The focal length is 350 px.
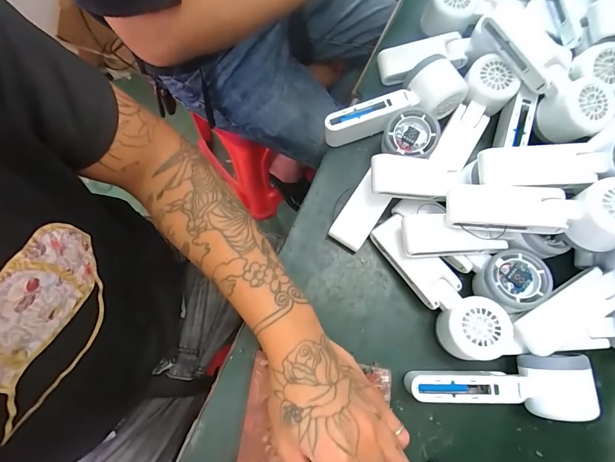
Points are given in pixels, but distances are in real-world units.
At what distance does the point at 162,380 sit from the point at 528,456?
44.1 cm

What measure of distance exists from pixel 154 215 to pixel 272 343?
0.172 meters

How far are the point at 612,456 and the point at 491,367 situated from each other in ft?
0.465

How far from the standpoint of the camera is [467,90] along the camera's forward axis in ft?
1.328

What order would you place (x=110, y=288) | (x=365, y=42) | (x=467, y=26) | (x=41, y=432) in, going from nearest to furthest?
(x=41, y=432), (x=110, y=288), (x=467, y=26), (x=365, y=42)

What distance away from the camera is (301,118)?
0.646 metres

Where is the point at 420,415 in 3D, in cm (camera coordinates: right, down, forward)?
(11.4, 18.6, 35.4)

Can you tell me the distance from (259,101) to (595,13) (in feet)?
1.538

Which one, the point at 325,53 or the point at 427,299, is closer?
the point at 427,299

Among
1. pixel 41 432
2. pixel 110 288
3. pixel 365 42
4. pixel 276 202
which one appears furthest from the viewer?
pixel 276 202

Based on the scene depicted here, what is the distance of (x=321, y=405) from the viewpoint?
265 mm

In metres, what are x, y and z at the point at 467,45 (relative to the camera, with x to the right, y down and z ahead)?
(0.200, -0.232, 0.438)

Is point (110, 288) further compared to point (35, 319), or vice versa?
point (110, 288)

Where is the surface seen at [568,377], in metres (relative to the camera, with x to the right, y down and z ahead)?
(0.236, 0.132, 0.317)

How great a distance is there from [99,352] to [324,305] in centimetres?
24.5

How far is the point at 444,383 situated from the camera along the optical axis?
1.079ft

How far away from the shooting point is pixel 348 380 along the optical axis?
28.9 centimetres

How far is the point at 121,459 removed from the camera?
1.552 feet

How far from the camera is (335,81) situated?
806 mm

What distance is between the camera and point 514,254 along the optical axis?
0.349 meters

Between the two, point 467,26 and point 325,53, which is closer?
point 467,26

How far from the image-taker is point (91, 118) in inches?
10.49

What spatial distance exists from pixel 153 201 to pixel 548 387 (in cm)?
41.0
